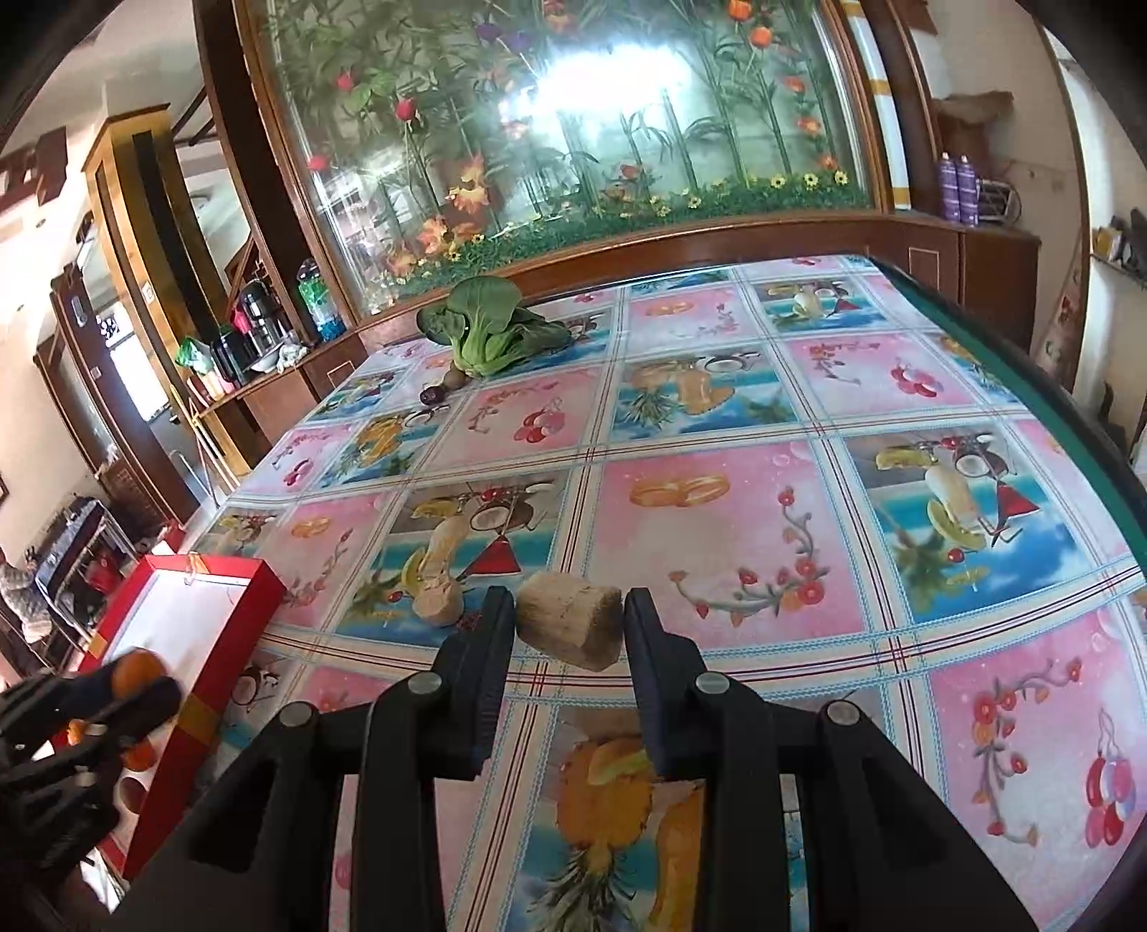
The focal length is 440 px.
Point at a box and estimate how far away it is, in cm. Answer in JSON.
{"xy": [244, 610], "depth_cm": 21.5}
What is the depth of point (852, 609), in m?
0.141
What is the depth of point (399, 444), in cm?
37.3
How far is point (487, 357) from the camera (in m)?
0.419
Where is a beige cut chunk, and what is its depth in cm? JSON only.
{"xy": [570, 628], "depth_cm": 11.0}
